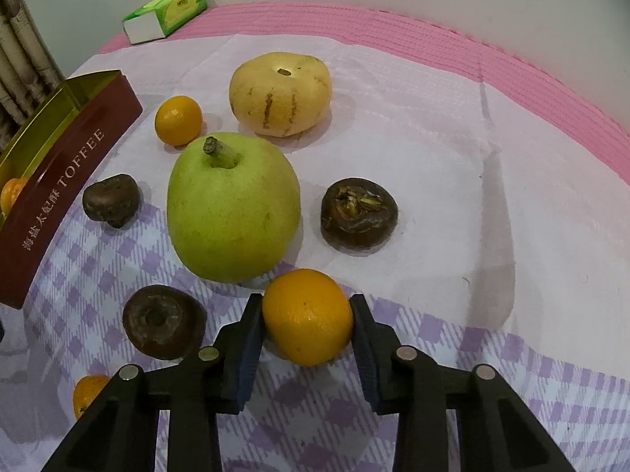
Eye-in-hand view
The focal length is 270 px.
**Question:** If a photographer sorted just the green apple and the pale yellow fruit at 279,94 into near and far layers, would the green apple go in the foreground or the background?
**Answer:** The foreground

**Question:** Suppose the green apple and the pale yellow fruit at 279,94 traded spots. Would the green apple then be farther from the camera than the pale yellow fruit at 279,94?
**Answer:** Yes

